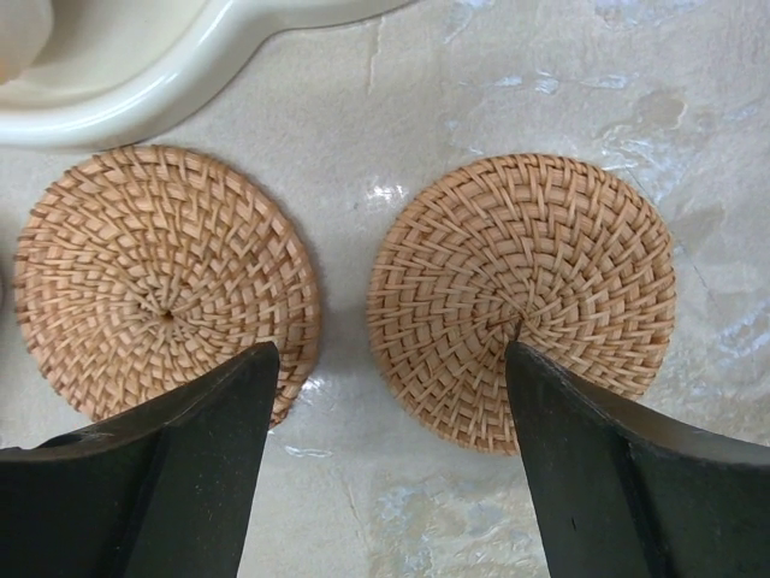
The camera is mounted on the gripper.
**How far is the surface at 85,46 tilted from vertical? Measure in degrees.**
About 86°.

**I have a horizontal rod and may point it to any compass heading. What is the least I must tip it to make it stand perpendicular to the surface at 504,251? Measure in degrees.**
About 88°.

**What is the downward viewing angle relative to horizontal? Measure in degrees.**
About 75°.

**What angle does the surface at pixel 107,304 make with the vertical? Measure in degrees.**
About 88°.

